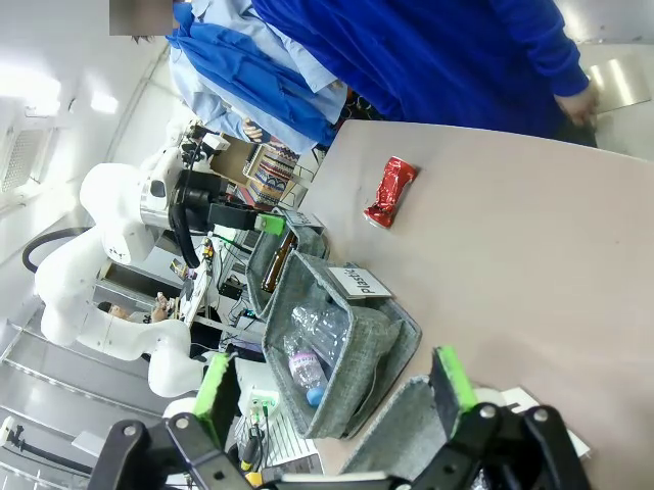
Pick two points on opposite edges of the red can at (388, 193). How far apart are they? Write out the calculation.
Real span ≈ 12.1 cm
Edge pixels: (374, 223), (405, 161)
Apparent span = √((405 - 374)² + (223 - 161)²) = 69 px
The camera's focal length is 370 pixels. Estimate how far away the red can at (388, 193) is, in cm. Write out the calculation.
Depth = focal length × real span / apparent span = 370 × 12.1 / 69 = 64.9 cm
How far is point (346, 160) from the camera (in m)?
0.921
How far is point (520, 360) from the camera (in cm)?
34.1
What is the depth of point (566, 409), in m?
0.272
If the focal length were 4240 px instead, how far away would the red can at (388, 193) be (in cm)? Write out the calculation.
Depth = focal length × real span / apparent span = 4240 × 12.1 / 69 = 743.5 cm
